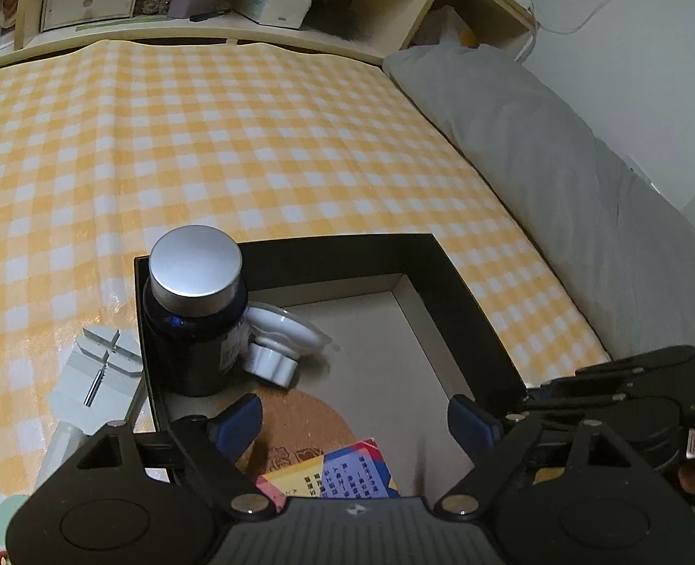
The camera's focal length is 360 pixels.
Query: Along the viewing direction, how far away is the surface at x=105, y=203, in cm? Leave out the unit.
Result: 22.7
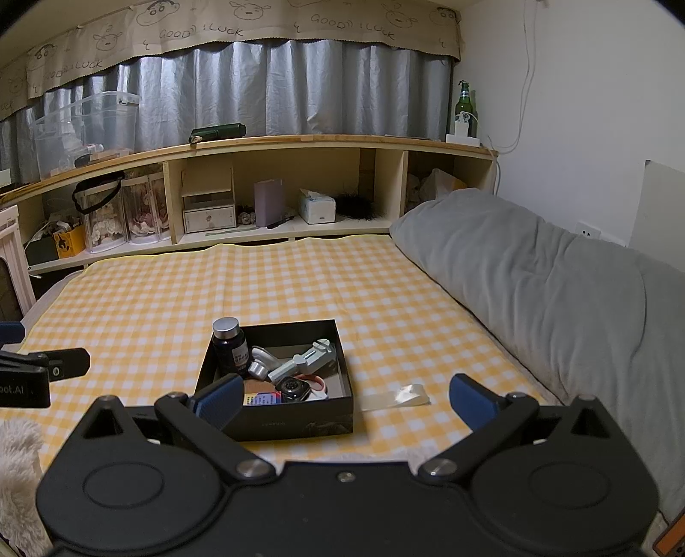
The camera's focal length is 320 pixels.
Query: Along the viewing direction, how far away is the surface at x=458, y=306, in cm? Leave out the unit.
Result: 66.1
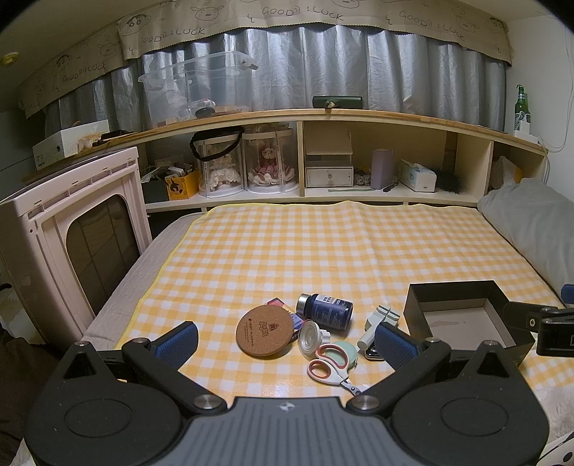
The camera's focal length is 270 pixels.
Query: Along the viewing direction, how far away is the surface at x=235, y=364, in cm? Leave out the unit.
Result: 38.2
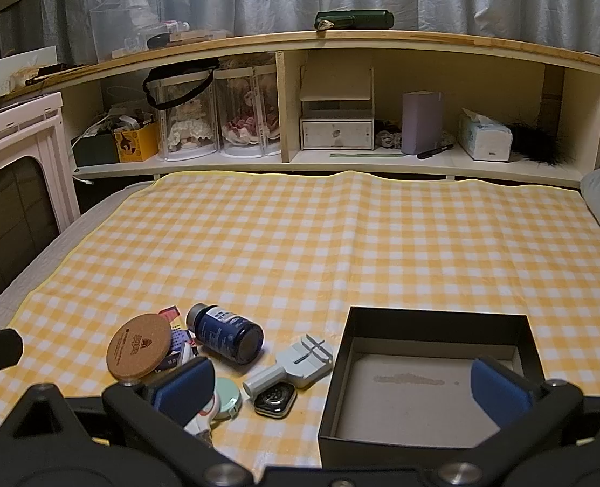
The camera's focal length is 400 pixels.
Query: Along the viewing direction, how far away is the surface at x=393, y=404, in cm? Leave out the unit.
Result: 37.8
